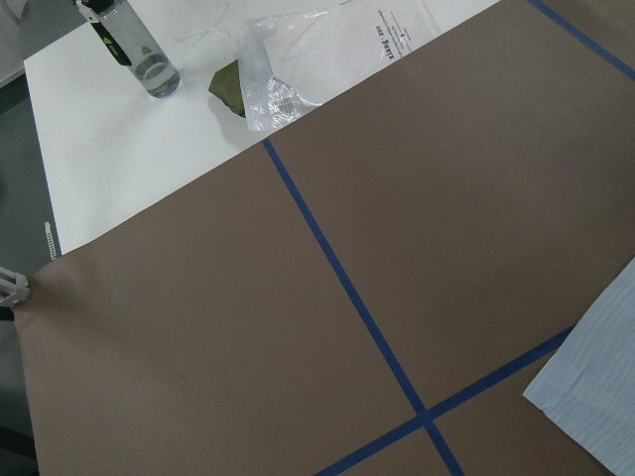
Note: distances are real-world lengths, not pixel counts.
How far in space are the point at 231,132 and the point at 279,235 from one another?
1.017ft

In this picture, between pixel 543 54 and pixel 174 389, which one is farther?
pixel 543 54

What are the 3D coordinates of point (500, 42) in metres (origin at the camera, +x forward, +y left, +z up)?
(0.592, -0.234, 0.255)

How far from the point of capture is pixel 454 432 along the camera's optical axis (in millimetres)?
417

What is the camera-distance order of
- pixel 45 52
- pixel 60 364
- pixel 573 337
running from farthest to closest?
pixel 45 52
pixel 60 364
pixel 573 337

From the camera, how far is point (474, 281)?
47.1 cm

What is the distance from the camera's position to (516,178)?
0.507m

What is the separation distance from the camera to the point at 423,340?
1.506ft

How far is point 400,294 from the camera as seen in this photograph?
48.5 centimetres

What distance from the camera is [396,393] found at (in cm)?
44.5

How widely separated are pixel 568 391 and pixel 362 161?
0.328m

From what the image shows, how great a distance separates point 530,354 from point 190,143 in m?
0.625

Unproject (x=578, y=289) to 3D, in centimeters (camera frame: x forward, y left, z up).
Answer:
(44.2, -25.0, -4.6)

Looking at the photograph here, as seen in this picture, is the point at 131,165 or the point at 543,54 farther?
the point at 131,165

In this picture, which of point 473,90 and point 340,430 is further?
point 473,90

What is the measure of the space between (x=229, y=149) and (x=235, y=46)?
24.6cm

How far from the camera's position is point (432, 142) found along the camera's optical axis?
1.818 ft

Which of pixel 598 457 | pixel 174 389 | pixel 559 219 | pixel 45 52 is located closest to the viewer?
pixel 598 457

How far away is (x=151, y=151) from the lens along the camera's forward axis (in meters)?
0.817

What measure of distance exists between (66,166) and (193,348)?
53.7cm

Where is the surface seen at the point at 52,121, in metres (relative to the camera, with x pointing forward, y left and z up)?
(0.928, 0.536, 0.241)

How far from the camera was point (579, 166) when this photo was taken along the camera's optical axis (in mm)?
493

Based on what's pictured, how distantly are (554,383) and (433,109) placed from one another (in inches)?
13.38
